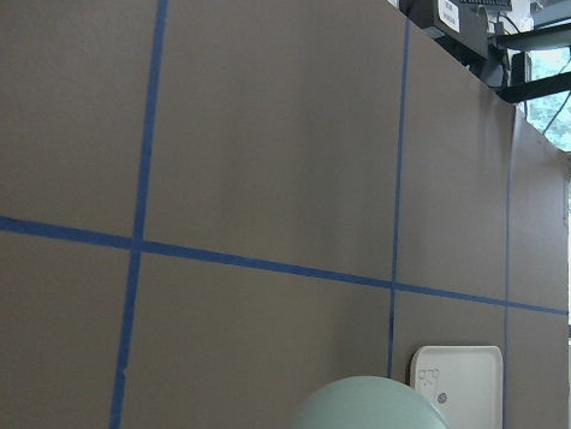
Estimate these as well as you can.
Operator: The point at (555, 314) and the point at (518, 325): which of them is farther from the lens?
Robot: the point at (555, 314)
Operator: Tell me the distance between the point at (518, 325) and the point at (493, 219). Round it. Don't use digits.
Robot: twenty-three centimetres
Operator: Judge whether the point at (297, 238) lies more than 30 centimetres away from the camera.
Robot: yes
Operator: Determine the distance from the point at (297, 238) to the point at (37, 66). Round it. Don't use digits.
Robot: thirty centimetres
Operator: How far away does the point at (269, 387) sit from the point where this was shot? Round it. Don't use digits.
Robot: fifty-six centimetres
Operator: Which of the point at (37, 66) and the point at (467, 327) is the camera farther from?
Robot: the point at (467, 327)
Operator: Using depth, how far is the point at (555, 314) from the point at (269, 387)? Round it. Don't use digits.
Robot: ninety-two centimetres
